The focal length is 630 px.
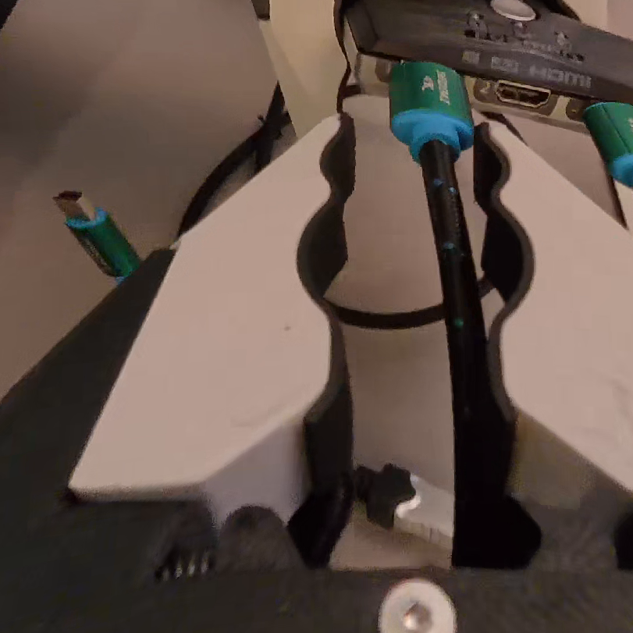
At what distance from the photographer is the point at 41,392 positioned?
8.1 cm

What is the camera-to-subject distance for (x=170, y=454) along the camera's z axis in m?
0.073

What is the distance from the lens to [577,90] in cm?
14.9

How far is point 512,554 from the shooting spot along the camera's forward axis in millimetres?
176

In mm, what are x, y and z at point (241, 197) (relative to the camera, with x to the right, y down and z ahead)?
(-12, -21, 107)

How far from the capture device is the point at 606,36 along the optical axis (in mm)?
168

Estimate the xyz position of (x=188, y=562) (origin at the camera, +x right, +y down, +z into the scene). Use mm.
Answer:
(-12, 23, 71)

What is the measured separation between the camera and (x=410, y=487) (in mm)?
269

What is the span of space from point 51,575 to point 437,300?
26.1cm

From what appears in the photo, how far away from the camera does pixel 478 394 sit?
0.105 meters

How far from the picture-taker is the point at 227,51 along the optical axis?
1.255 ft

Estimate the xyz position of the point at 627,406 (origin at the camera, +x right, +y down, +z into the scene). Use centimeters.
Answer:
(3.6, 1.0, 7.0)

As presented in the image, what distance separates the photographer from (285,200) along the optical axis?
105 mm
